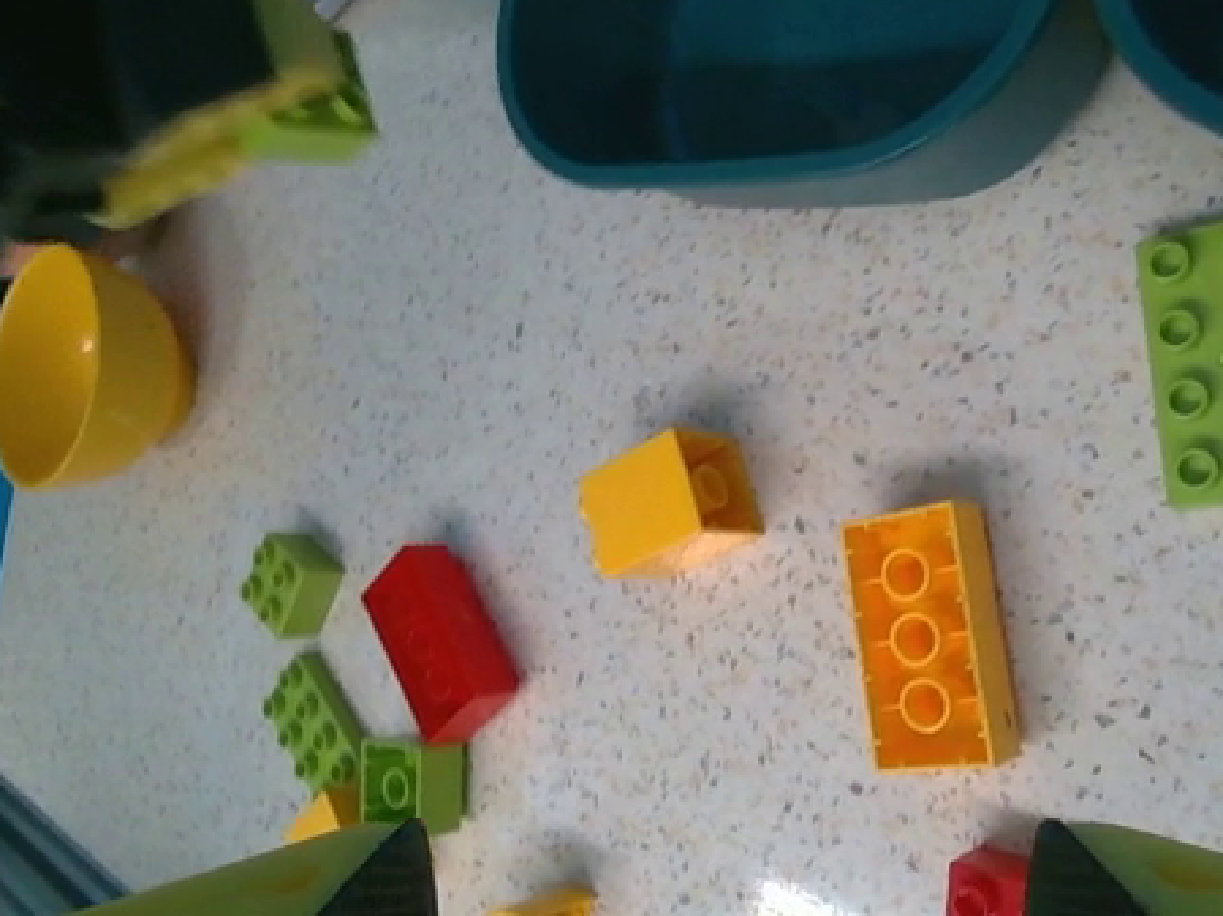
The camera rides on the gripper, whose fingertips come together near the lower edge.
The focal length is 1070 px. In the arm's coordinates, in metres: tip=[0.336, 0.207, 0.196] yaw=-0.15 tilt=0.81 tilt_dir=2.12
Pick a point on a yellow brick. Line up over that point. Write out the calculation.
Yellow brick: at (669, 498)
Spot straight below the gripper: (1183, 712)
Offset right in the picture ≈ -0.123 m
Offset up in the picture ≈ 0.056 m
Picture right, in the arm's axes = (cos(yaw), sin(yaw)) = (cos(-0.15), sin(-0.15)) = (0.989, -0.149)
Picture up, in the arm's axes = (-sin(yaw), cos(yaw)) = (0.149, 0.989)
Move = offset right * picture right + offset up * picture up = -0.123 * (0.989, -0.149) + 0.056 * (0.149, 0.989) = (-0.113, 0.074) m
New position = tip + move = (0.336, 0.207) + (-0.113, 0.074) = (0.223, 0.281) m
Length of the move = sqrt((-0.113)^2 + 0.074^2) = 0.135 m
Lined up before the move (within 0.02 m)? 0.135 >= 0.02, so no
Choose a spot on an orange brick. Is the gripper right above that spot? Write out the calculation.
Orange brick: at (928, 637)
Spot straight below the gripper: (1183, 712)
Offset right in the picture ≈ -0.053 m
Offset up in the picture ≈ 0.018 m
Picture right, in the arm's axes = (cos(yaw), sin(yaw)) = (cos(-0.15), sin(-0.15)) = (0.989, -0.149)
Picture up, in the arm's axes = (-sin(yaw), cos(yaw)) = (0.149, 0.989)
Move = offset right * picture right + offset up * picture up = -0.053 * (0.989, -0.149) + 0.018 * (0.149, 0.989) = (-0.050, 0.026) m
New position = tip + move = (0.336, 0.207) + (-0.050, 0.026) = (0.286, 0.233) m
Length of the move = sqrt((-0.050)^2 + 0.026^2) = 0.056 m
Lined up (within 0.02 m)? 0.056 >= 0.02, so no
